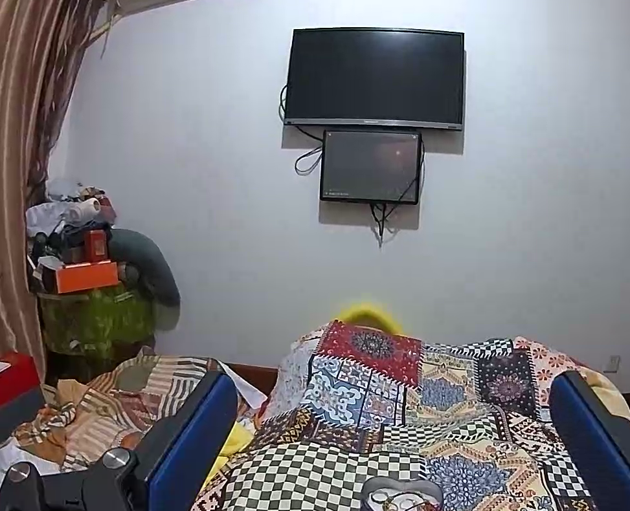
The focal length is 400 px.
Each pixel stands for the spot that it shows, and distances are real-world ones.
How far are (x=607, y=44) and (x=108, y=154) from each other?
253.4cm

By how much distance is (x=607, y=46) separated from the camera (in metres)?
1.302

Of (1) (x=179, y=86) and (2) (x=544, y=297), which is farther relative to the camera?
(1) (x=179, y=86)

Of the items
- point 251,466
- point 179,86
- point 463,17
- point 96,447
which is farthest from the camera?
point 179,86

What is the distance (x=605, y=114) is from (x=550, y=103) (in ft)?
0.944

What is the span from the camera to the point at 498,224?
1.525 m

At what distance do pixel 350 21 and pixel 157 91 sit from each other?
3.236ft

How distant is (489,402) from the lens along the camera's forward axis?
0.770m

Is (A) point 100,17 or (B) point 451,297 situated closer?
(B) point 451,297

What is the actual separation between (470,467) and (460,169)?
4.275ft

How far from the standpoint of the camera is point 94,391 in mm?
944

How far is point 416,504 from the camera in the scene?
15.50 inches

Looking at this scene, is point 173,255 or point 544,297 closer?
point 544,297

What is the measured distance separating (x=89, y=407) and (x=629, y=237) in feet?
7.038

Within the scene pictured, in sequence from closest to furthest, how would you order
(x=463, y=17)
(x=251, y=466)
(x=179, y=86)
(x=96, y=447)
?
(x=251, y=466), (x=96, y=447), (x=463, y=17), (x=179, y=86)

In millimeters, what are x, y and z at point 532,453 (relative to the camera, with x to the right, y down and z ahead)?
(333, 320, 508)

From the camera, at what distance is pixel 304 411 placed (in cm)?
65.7

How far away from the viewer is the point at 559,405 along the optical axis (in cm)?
9.5

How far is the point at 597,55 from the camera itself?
4.336 ft

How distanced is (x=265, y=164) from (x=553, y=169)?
1240 millimetres

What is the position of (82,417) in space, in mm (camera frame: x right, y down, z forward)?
(-617, 396, 834)

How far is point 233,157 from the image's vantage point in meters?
1.716

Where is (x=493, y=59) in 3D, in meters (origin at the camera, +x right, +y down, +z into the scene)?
(0.729, -0.858, 1.438)
